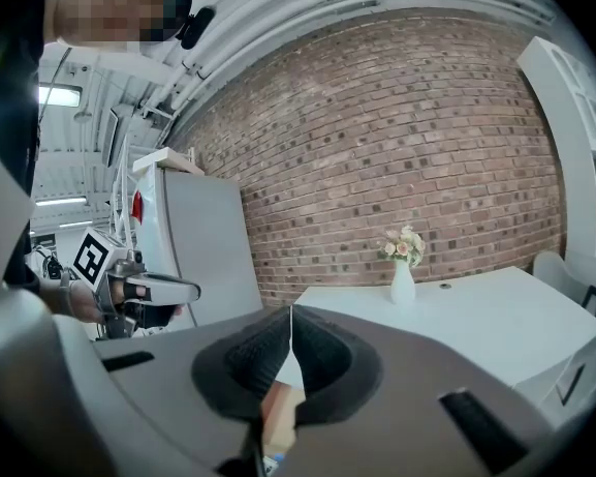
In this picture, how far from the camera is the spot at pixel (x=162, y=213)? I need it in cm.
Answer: It's roughly 51.5cm from the lens.
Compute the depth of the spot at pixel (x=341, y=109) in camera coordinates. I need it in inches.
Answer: The camera is 26.7in from the spot at pixel (x=341, y=109).
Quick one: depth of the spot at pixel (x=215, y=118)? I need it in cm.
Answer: I'd estimate 106.2cm.
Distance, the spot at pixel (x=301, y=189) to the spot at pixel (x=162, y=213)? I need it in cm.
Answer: My estimate is 69.6cm.
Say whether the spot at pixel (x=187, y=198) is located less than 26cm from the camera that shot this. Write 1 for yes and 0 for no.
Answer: 0
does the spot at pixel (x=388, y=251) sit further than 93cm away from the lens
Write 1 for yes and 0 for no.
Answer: 0
